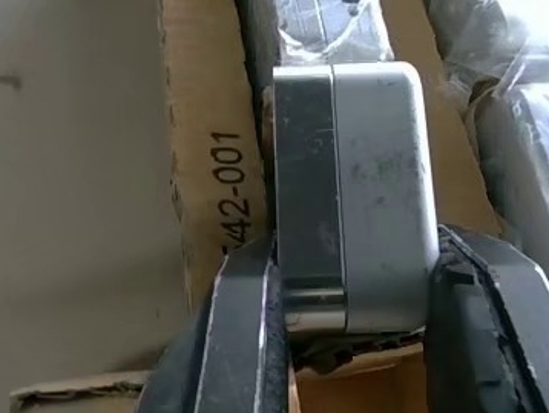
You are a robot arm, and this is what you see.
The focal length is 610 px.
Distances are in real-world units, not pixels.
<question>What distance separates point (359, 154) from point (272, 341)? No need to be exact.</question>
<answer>0.03 metres</answer>
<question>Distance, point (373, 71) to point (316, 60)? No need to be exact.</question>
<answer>0.02 metres</answer>
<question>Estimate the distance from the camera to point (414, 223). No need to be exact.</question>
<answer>0.09 metres</answer>
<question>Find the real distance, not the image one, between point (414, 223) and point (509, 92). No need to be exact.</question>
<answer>0.05 metres</answer>
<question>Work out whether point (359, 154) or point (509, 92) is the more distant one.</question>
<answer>point (509, 92)</answer>
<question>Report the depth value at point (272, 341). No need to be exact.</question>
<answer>0.07 metres</answer>
